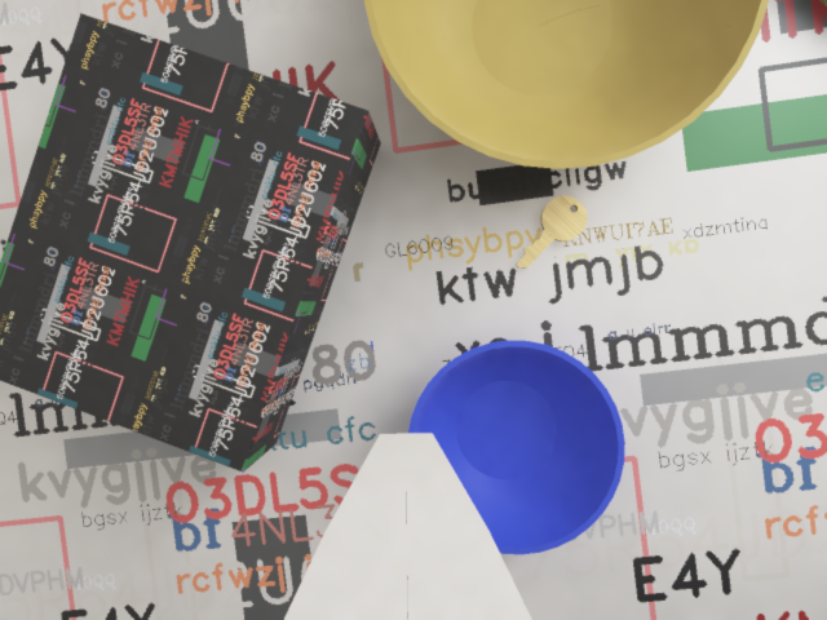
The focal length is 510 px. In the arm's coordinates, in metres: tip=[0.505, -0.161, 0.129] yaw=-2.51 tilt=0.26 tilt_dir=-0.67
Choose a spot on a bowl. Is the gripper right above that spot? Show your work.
Bowl: at (526, 441)
Spot straight below the gripper: (424, 369)
Gap right in the picture ≈ 0.053 m
Gap up in the picture ≈ -0.038 m
Picture right, in the arm's axes = (cos(yaw), sin(yaw)) = (cos(-2.51), sin(-2.51)) = (-0.807, -0.590)
Picture up, in the arm's axes = (-sin(yaw), cos(yaw)) = (0.590, -0.807)
Move = gap right * picture right + gap up * picture up = 0.053 * (-0.807, -0.590) + (-0.038) * (0.590, -0.807) = (-0.065, -0.001) m
New position = tip + move = (0.505, -0.161) + (-0.065, -0.001) = (0.440, -0.162) m
Length of the move = sqrt((-0.065)^2 + (-0.001)^2) = 0.065 m
Lined up (within 0.02 m)? 0.065 >= 0.02, so no
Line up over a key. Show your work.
Key: at (556, 226)
Spot straight below the gripper: (424, 369)
Gap right in the picture ≈ 0.069 m
Gap up in the picture ≈ 0.074 m
Picture right, in the arm's axes = (cos(yaw), sin(yaw)) = (cos(-2.51), sin(-2.51)) = (-0.807, -0.590)
Picture up, in the arm's axes = (-sin(yaw), cos(yaw)) = (0.590, -0.807)
Move = gap right * picture right + gap up * picture up = 0.069 * (-0.807, -0.590) + 0.074 * (0.590, -0.807) = (-0.012, -0.100) m
New position = tip + move = (0.505, -0.161) + (-0.012, -0.100) = (0.493, -0.261) m
Length of the move = sqrt((-0.012)^2 + (-0.100)^2) = 0.101 m
Lined up already (within 0.02 m)? 0.101 >= 0.02, so no
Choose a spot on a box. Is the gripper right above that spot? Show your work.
Box: at (178, 242)
Spot straight below the gripper: (424, 369)
Gap right in the picture ≈ -0.108 m
Gap up in the picture ≈ 0.064 m
Picture right, in the arm's axes = (cos(yaw), sin(yaw)) = (cos(-2.51), sin(-2.51)) = (-0.807, -0.590)
Picture up, in the arm's axes = (-sin(yaw), cos(yaw)) = (0.590, -0.807)
Move = gap right * picture right + gap up * picture up = -0.108 * (-0.807, -0.590) + 0.064 * (0.590, -0.807) = (0.125, 0.012) m
New position = tip + move = (0.505, -0.161) + (0.125, 0.012) = (0.630, -0.149) m
Length of the move = sqrt(0.125^2 + 0.012^2) = 0.126 m
Lined up (within 0.02 m)? 0.126 >= 0.02, so no
